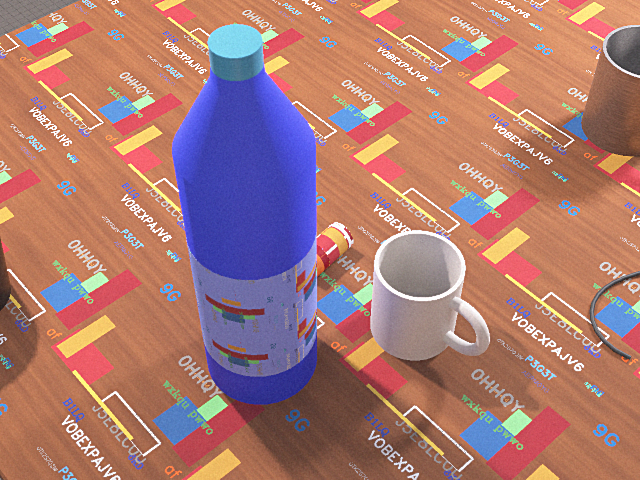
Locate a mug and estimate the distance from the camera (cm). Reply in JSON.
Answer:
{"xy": [421, 318], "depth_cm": 70.0}

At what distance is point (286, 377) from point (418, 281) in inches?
5.78

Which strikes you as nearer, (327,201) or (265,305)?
(265,305)

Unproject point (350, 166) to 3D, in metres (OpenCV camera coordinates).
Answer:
(0.029, -0.070, 0.886)

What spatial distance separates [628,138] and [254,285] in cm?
45.0

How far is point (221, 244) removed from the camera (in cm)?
57.6

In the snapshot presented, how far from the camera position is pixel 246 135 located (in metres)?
0.527

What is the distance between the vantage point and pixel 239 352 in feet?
2.182

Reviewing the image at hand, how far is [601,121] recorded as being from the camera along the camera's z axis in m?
0.883

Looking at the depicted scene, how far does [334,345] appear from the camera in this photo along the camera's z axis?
2.469 ft

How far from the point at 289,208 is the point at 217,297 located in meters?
0.098

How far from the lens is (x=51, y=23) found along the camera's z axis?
3.390 ft

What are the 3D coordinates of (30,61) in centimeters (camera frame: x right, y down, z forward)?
(-30.8, -19.0, 99.0)

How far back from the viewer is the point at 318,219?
2.762 feet

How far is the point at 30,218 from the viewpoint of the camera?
0.843 metres

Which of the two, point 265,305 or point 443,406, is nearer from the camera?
point 265,305

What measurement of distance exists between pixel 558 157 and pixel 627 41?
127 mm

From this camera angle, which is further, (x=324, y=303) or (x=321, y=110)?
(x=321, y=110)
